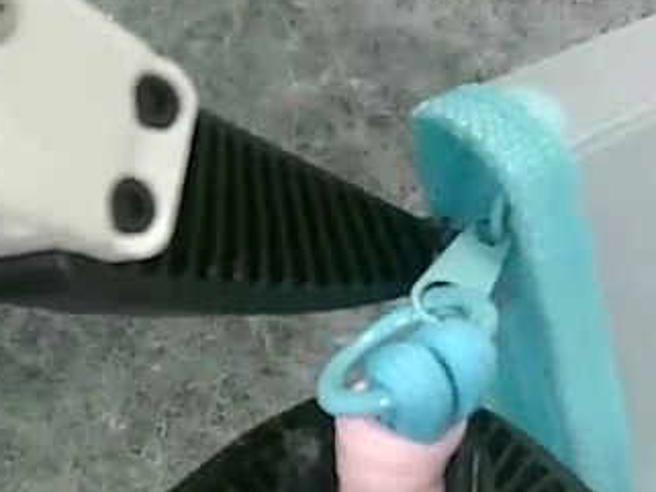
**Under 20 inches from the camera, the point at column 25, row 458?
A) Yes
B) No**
A) Yes

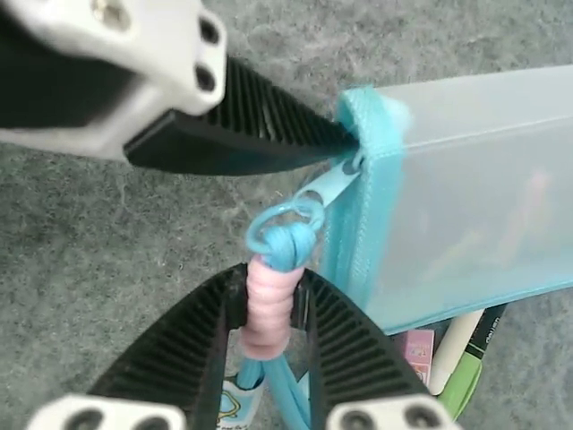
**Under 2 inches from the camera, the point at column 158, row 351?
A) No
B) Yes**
A) No

